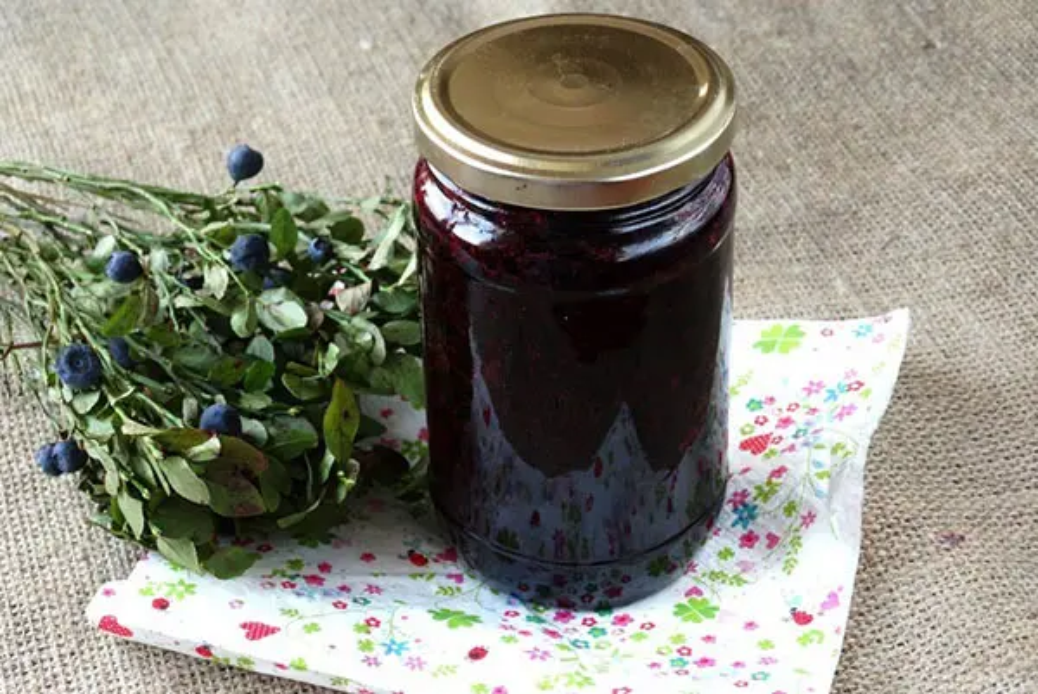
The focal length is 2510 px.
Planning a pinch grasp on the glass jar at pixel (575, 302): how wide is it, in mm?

The glass jar at pixel (575, 302): about 70 mm.

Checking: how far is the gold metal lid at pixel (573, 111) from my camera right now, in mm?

The camera is 556 mm from the gold metal lid at pixel (573, 111).

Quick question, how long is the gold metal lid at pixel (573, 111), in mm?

It measures roughly 71 mm.

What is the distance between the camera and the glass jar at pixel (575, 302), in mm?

560 mm from the camera.

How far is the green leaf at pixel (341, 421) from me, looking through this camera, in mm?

Roughly 608 mm.

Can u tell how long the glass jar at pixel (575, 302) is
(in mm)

134 mm.

